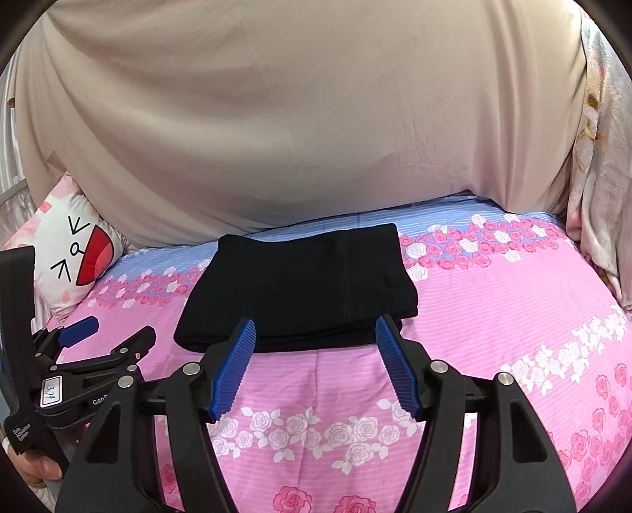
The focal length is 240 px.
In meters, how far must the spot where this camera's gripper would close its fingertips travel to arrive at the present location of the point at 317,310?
0.13

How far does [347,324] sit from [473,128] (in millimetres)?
375

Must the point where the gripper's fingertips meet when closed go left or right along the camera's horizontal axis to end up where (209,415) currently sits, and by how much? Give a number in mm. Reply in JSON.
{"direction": "left", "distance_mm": 35}

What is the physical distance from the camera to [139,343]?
0.14 m

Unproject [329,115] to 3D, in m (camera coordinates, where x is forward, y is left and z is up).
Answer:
(0.296, -0.020, 0.195)

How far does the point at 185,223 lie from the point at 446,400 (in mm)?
563

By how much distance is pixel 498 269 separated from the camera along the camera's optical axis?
0.30 meters

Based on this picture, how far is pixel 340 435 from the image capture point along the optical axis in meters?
0.18

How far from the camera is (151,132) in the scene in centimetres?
29.6

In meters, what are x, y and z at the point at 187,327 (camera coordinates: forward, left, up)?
(0.272, 0.165, -0.092)

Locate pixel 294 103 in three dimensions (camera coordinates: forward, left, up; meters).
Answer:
(0.284, 0.028, 0.209)

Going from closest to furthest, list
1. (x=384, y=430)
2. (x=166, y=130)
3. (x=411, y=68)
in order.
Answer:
(x=384, y=430) → (x=411, y=68) → (x=166, y=130)

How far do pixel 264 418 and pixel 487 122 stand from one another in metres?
0.54

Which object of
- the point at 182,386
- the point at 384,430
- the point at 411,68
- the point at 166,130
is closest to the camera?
the point at 182,386

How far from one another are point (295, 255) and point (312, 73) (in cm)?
26.0

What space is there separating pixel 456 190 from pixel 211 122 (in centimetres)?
45.7

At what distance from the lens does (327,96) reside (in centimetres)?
27.7

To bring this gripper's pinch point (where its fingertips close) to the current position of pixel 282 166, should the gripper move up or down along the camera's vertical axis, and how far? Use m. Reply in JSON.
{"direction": "up", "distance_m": 0.173}

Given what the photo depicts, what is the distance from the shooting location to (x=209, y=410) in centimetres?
6.0

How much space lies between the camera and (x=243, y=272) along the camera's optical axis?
0.34 meters

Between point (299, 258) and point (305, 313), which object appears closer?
point (305, 313)

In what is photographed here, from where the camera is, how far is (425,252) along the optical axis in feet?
1.20

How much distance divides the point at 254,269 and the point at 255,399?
0.597 ft

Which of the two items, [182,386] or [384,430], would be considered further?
[384,430]

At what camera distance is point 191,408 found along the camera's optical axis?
5.6 cm

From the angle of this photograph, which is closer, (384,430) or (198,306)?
(384,430)

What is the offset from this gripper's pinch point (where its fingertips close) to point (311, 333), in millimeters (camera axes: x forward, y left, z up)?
(118, 6, -45)
